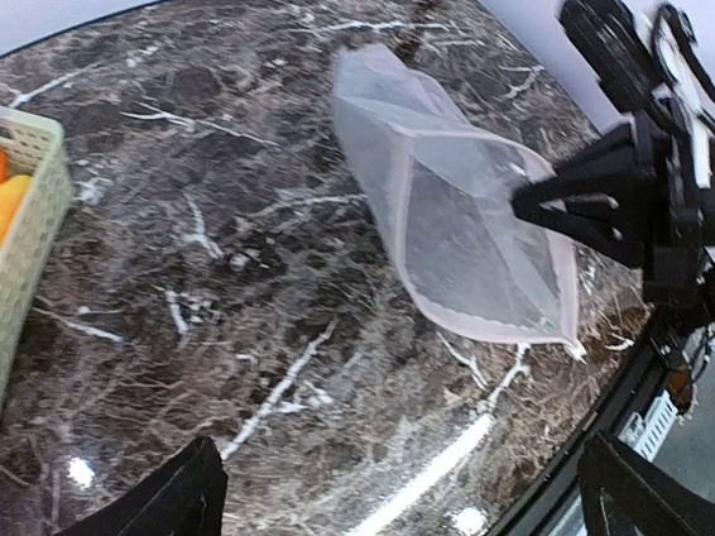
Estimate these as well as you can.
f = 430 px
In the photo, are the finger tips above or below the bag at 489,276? below
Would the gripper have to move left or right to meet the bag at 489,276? right
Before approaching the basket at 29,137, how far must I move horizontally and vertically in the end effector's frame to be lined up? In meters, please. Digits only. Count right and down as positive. (-0.30, -0.05)
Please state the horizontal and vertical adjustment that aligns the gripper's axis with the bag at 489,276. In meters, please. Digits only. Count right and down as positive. (0.05, 0.03)
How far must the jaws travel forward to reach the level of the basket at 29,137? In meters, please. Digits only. 0.20
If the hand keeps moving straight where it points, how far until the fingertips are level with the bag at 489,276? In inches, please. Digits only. 6
